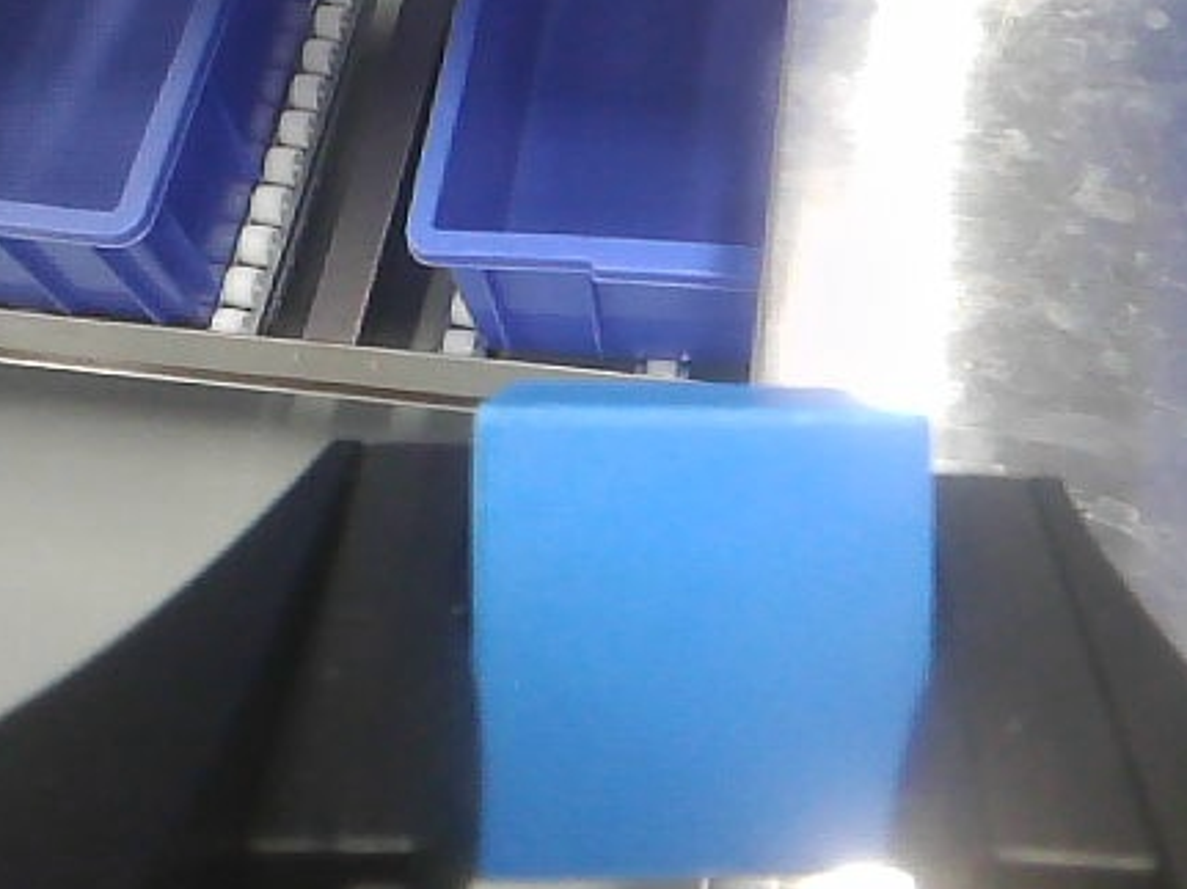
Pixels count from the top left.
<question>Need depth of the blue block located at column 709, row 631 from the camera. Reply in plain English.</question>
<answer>It's about 96 mm away.</answer>
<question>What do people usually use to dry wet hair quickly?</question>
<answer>A hair dryer</answer>
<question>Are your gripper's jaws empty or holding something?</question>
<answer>They are holding a light blue object.</answer>
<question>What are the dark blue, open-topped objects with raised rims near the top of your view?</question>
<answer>Plastic storage bins</answer>
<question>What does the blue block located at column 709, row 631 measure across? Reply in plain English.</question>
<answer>The blue block located at column 709, row 631: about 32 mm.</answer>
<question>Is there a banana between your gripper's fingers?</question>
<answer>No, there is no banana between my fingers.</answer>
